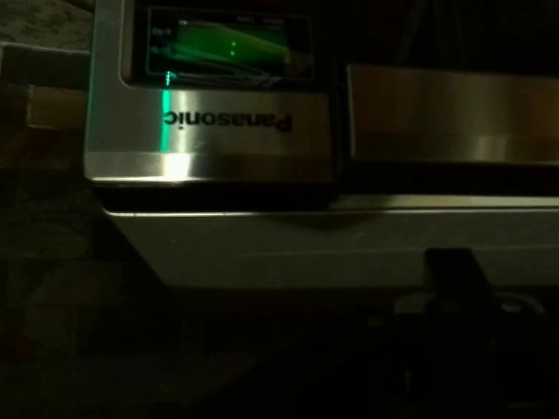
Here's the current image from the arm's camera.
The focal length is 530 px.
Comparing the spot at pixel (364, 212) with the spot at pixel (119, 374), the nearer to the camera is the spot at pixel (364, 212).
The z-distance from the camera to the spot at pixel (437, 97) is 202 mm.
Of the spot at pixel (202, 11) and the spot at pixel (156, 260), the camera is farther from the spot at pixel (156, 260).
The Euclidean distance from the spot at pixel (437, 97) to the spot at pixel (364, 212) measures 58 mm.
